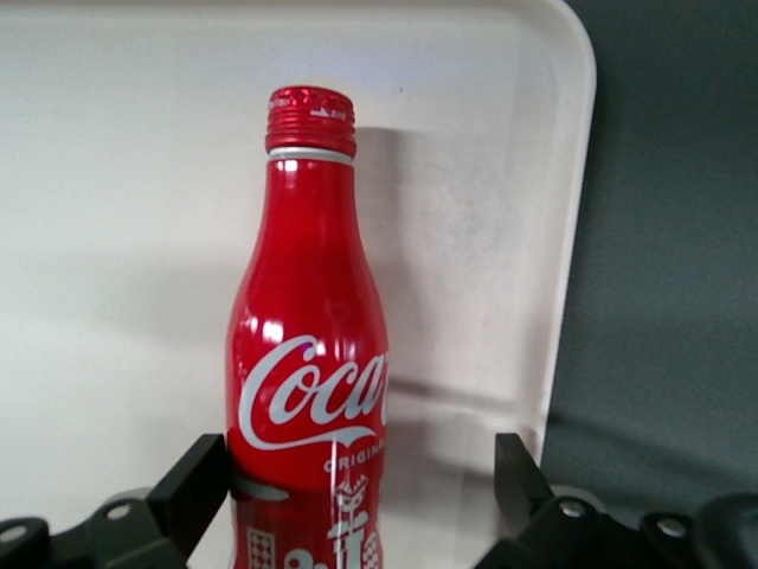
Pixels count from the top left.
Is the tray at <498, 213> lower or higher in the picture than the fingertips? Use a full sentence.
The tray at <498, 213> is higher in the picture.
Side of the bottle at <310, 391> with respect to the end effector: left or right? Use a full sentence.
To grasp the bottle at <310, 391>, the jaws have to slide left.
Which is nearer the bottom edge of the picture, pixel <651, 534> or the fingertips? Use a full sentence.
Pixel <651, 534> is nearer the bottom of the picture than the fingertips.
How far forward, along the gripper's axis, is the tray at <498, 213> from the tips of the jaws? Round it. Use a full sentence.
The tray at <498, 213> lies ahead of the gripper tips, along the gripper axis, by 3 cm.
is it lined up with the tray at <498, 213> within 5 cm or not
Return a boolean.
false
